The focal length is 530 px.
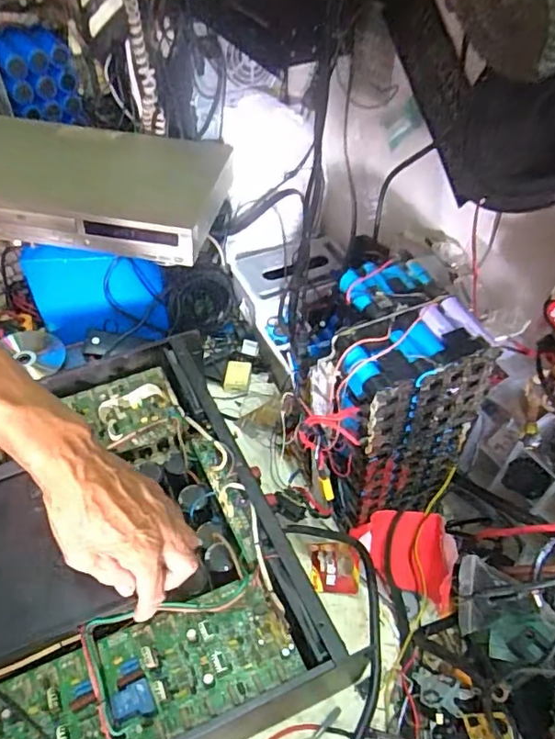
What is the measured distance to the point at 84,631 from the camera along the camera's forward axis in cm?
42.4

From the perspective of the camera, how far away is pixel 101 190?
700mm

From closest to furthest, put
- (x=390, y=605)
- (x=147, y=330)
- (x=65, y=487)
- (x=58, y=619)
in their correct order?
1. (x=65, y=487)
2. (x=58, y=619)
3. (x=390, y=605)
4. (x=147, y=330)

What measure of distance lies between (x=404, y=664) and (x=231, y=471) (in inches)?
10.77

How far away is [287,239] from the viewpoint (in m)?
0.88

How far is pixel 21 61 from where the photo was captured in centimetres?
89.8

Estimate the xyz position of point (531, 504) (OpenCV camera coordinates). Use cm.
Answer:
(25.4, 13.9, 52.9)

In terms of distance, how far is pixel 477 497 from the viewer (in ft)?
1.85

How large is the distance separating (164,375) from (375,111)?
0.42 metres

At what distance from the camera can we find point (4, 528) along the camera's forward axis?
1.627 ft

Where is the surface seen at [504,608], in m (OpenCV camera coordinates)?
(0.214, 0.228, 0.482)

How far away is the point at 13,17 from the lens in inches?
34.30

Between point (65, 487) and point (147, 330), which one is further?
point (147, 330)

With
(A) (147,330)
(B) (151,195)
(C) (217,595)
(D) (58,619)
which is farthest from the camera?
(A) (147,330)

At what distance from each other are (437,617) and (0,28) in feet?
3.33

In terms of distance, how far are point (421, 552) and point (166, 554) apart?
279mm

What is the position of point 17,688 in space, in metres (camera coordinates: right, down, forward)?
(-0.225, 0.276, 0.416)

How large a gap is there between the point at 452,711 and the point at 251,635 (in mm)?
201

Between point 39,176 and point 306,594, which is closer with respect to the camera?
point 306,594

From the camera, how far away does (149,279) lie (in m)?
0.76

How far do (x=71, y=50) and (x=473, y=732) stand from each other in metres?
1.08

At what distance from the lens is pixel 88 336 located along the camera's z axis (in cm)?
80.1

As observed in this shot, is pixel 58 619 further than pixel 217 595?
No
